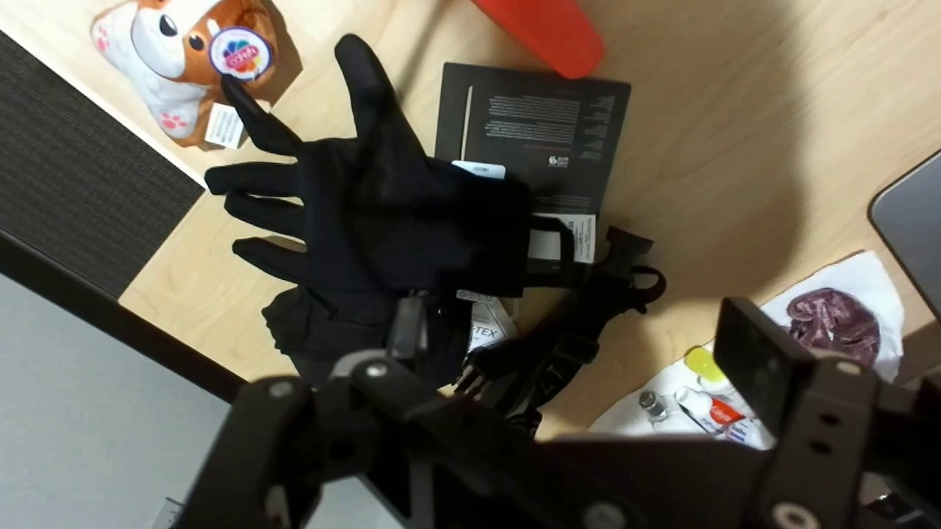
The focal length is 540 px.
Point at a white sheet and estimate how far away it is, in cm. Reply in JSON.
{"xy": [885, 299], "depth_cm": 43.4}
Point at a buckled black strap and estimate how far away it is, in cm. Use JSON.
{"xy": [563, 346], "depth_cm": 42.8}
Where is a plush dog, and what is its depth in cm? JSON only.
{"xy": [172, 44], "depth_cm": 34.3}
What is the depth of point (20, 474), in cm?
96.3
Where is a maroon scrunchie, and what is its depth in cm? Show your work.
Position in the image: (835, 326)
Endpoints: (787, 307), (879, 336)
Span in pixels = sqrt((879 - 787)^2 + (336 - 307)^2) = 96 px
True span: about 7.5 cm
Depth = focal length * true span / span in pixels = 540 * 7.5 / 96 = 42.2 cm
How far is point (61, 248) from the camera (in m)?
1.25
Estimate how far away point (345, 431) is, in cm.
11.2
